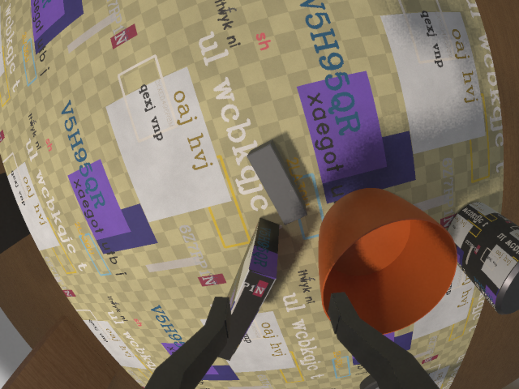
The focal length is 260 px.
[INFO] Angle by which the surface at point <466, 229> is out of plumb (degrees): 0
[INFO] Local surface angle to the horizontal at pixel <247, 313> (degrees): 0
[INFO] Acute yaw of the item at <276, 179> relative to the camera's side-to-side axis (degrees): 62
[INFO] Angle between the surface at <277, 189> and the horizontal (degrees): 0
